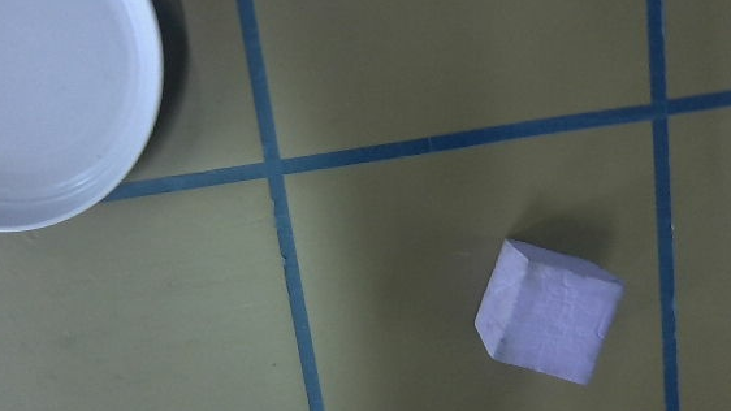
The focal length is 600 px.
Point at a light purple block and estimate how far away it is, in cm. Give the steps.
Pixel: (549, 304)
Opposite edges: (486, 291), (607, 332)
Size in pixels = sqrt((607 - 486)^2 + (332 - 291)^2) = 128 px
True size ≈ 7.6 cm
Distance = focal length * true size / size in pixels = 600 * 7.6 / 128 = 35.6 cm
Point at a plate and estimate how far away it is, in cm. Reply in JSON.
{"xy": [63, 53], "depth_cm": 35.2}
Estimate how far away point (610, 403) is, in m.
0.408
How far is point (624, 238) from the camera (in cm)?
38.4
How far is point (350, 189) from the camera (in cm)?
37.4
